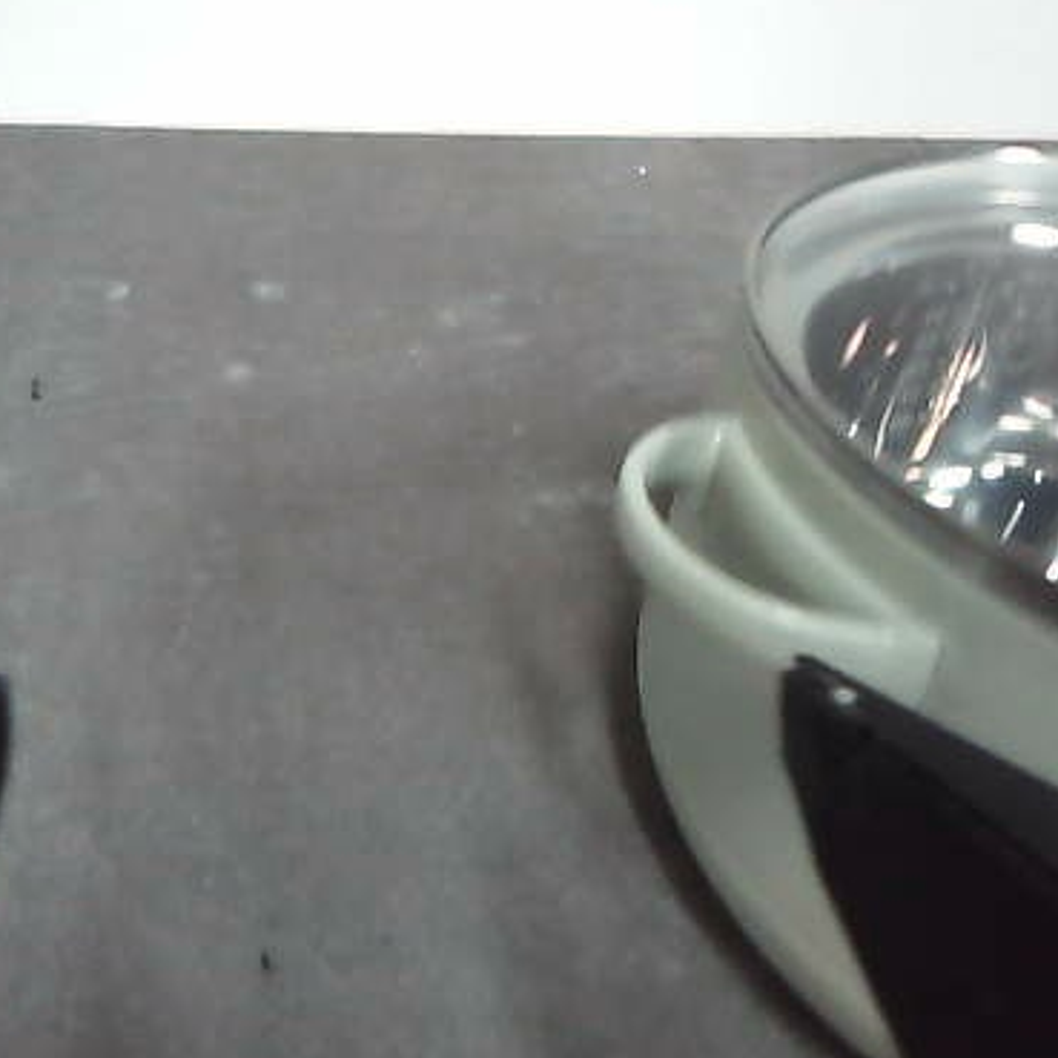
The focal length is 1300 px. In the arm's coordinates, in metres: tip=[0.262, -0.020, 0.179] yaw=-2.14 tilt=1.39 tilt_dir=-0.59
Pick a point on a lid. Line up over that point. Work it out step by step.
Lid: at (1036, 368)
Spot straight below the gripper: below the picture
Gap right in the picture: about 0.190 m
Gap up in the picture: about 0.233 m
Picture right, in the arm's axes = (cos(yaw), sin(yaw)) = (cos(-2.14), sin(-2.14)) = (-0.539, -0.842)
Picture up, in the arm's axes = (-sin(yaw), cos(yaw)) = (0.842, -0.539)
Move = gap right * picture right + gap up * picture up = 0.190 * (-0.539, -0.842) + 0.233 * (0.842, -0.539) = (0.094, -0.286) m
Goal = tip + move = (0.262, -0.020) + (0.094, -0.286) = (0.356, -0.306) m
Distance to move = sqrt(0.094^2 + (-0.286)^2) = 0.301 m
Lined up before moving (within 0.02 m)? 0.301 >= 0.02, so no
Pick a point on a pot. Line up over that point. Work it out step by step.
Pot: at (738, 744)
Spot straight below the gripper: below the picture
Gap right in the picture: about 0.081 m
Gap up in the picture: about 0.105 m
Picture right, in the arm's axes = (cos(yaw), sin(yaw)) = (cos(-2.14), sin(-2.14)) = (-0.539, -0.842)
Picture up, in the arm's axes = (-sin(yaw), cos(yaw)) = (0.842, -0.539)
Move = gap right * picture right + gap up * picture up = 0.081 * (-0.539, -0.842) + 0.105 * (0.842, -0.539) = (0.045, -0.125) m
Goal = tip + move = (0.262, -0.020) + (0.045, -0.125) = (0.307, -0.145) m
Distance to move = sqrt(0.045^2 + (-0.125)^2) = 0.133 m
Lined up before moving (within 0.02 m)? 0.133 >= 0.02, so no
